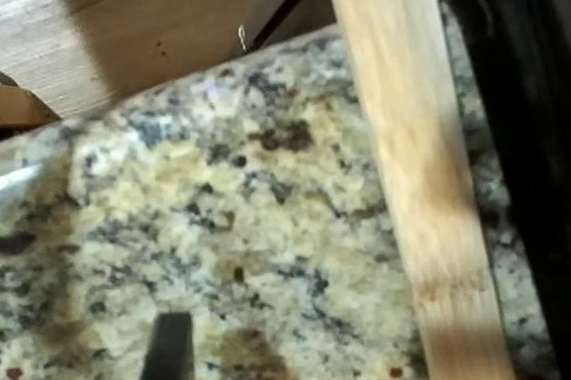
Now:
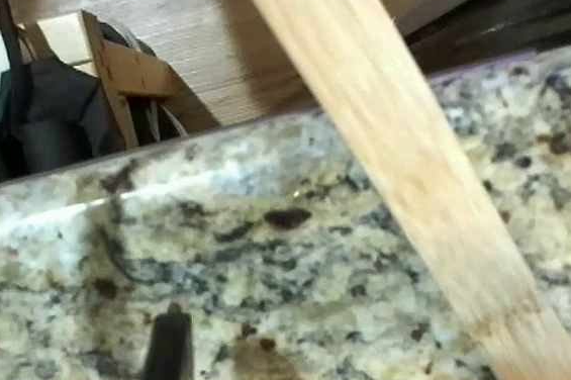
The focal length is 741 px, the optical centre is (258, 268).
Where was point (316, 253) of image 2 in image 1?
[48, 274]
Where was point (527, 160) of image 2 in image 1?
[242, 159]
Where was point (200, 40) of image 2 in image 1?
[61, 66]
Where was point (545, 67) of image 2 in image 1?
[249, 66]
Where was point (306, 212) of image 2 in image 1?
[30, 235]
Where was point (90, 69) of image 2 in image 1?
out of view
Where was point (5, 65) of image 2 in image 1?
out of view
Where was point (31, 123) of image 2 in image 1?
out of view
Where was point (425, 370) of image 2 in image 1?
hidden
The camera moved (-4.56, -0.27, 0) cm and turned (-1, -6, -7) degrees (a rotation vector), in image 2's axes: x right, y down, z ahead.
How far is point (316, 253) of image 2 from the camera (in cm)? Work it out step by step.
Same point in image 1: (48, 274)
Lens distortion: small
With the camera's turn undone = (48, 274) rotated by (1, 6, 7) degrees = (131, 241)
Disparity in x = 131 - 316 = -185 px
Pixels from centre = 131 - 258 = -127 px
Depth = (focal length * move right - pixels from centre * move ahead) / disparity = (741 * (-4.56) - (-127) * 0) / (-185) = (-3378.96 - 0) / (-185) = -3378.96 / (-185) = 18.3 cm
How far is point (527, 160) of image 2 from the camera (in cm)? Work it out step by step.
Same point in image 1: (242, 159)
Lens distortion: small
With the camera's turn undone = (242, 159) rotated by (1, 6, 7) degrees = (334, 149)
Disparity in x = 334 - 527 = -193 px
Pixels from centre = 334 - 258 = 76 px
Depth = (focal length * move right - pixels from centre * move ahead) / disparity = (741 * (-4.56) - 76 * 0) / (-193) = (-3378.96 - 0) / (-193) = -3378.96 / (-193) = 17.5 cm
